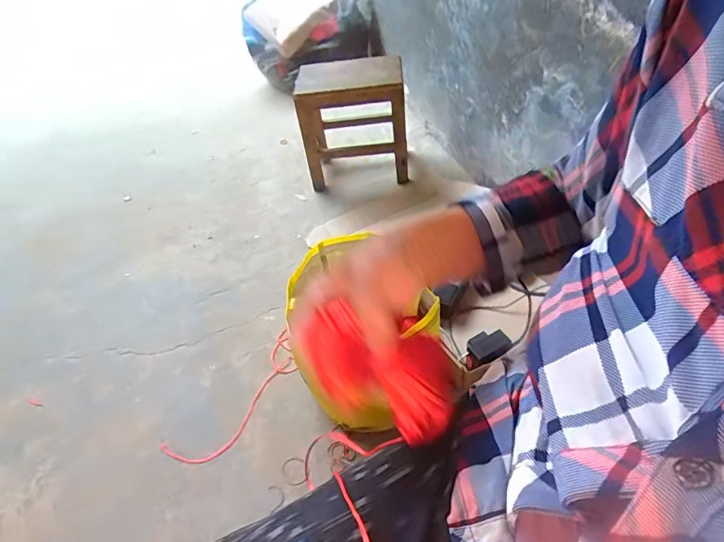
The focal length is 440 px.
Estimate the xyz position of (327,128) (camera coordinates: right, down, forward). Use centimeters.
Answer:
(-9.5, -40.0, 121.8)

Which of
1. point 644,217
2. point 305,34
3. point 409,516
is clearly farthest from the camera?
point 305,34

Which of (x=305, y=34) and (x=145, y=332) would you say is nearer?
(x=145, y=332)

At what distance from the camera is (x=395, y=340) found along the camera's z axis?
11.90 inches

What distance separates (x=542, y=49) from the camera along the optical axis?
78.8 cm

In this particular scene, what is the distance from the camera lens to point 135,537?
66.9 centimetres

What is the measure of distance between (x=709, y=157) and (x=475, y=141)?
0.974 meters

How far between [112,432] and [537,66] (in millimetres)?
1042

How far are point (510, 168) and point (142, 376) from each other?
90.3 centimetres

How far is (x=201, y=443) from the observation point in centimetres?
77.6

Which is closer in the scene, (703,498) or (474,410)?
(703,498)

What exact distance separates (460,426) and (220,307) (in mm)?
772

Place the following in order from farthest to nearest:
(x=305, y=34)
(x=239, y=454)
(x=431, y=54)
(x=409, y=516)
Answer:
(x=305, y=34)
(x=431, y=54)
(x=239, y=454)
(x=409, y=516)

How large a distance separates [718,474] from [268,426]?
711 mm

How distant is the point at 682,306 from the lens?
0.207m

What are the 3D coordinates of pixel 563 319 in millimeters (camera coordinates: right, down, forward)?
(128, 31, 278)

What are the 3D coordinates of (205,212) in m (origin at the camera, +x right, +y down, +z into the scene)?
(-0.436, -0.162, 1.213)

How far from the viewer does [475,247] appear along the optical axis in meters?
0.389

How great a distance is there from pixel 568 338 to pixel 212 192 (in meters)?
1.169

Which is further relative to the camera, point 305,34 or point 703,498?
point 305,34

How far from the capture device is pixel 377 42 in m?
1.575

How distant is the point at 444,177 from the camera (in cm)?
117.3

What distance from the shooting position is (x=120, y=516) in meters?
0.683
